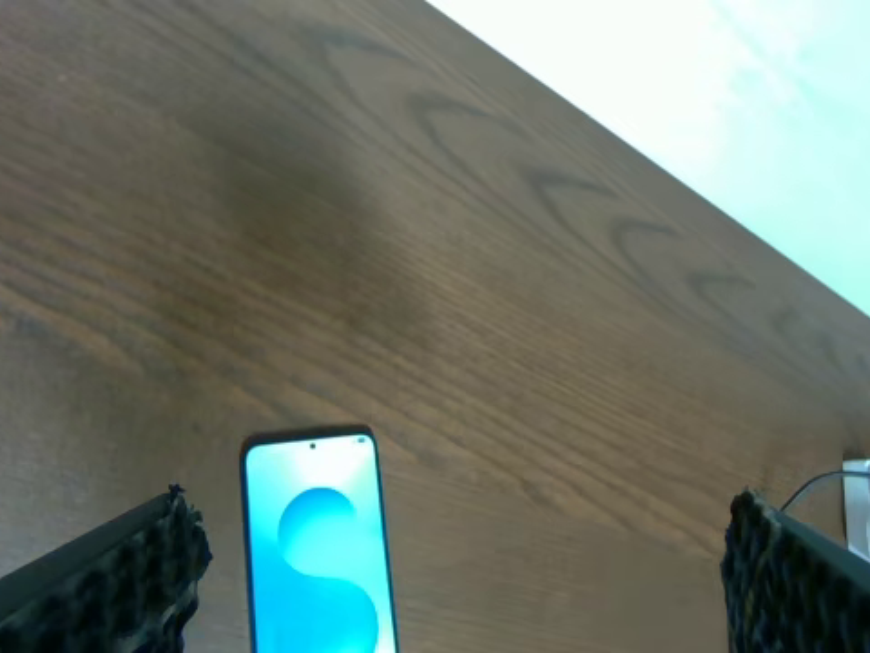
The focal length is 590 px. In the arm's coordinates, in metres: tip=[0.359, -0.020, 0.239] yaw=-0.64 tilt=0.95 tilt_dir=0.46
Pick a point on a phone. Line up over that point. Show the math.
Phone: at (310, 470)
Going straight down, the gripper lands at: (201, 537)
Gap right in the image ≈ 0.050 m
Gap up in the image ≈ 0.036 m
Image right, in the arm's axes = (cos(yaw), sin(yaw)) = (cos(-0.64), sin(-0.64)) = (0.802, -0.597)
Image up, in the arm's axes = (-sin(yaw), cos(yaw)) = (0.597, 0.802)
Move = gap right × image right + gap up × image up = 0.050 × (0.802, -0.597) + 0.036 × (0.597, 0.802) = (0.062, -0.001) m
Target = tip + move = (0.359, -0.020) + (0.062, -0.001) = (0.421, -0.021) m
Length of the move = √(0.062² + (-0.001)²) = 0.062 m
Lined up before moving (within 0.02 m)? 0.062 ≥ 0.02, so no
